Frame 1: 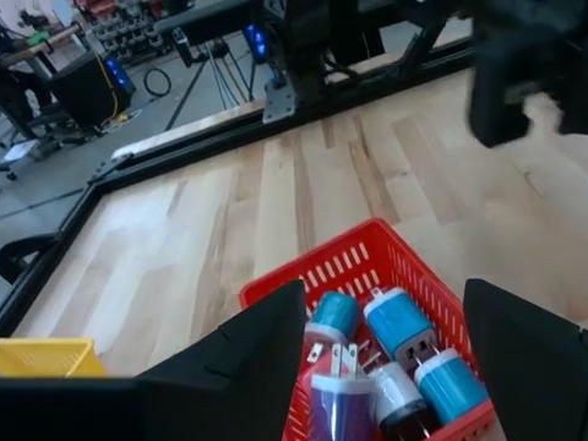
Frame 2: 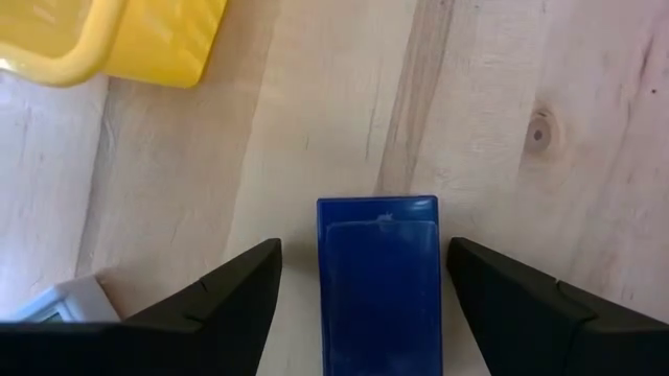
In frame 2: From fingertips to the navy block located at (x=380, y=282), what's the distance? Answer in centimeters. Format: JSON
{"answer_cm": 2.4}

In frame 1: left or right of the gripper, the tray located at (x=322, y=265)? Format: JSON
{"answer": "left"}

